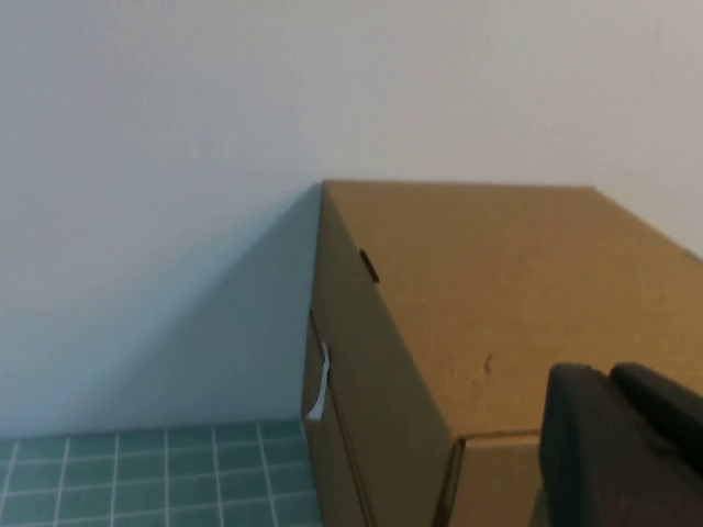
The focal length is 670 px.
Prompt: What's the camera depth reading for the surface at [207, 69], in centimeters? A rough figure will do. Format: JSON
Response: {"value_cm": 54}

Prompt: The pale wall at [166, 165] — depth, in centimeters? A rough figure will do. Format: JSON
Response: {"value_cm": 57}

Prompt: distance from camera to the surface at [140, 112], in centimeters? A rough figure will do. Format: JSON
Response: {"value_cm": 55}

Prompt: How far back from the lens is the surface at [650, 124], in centimeters? A rough figure will do. Format: JSON
Response: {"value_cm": 65}

Prompt: what depth is the surface at [569, 19] at
Give it in centimeters. A rough figure will do. Format: JSON
Response: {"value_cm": 58}

Prompt: If I'm looking through this camera, how far away is the surface at [223, 157], in centimeters? A rough figure will do. Format: JSON
Response: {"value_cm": 58}

Prompt: Where along the depth axis is the surface at [501, 52], counting from the camera, in centimeters? A rough figure will do. Format: JSON
Response: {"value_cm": 58}

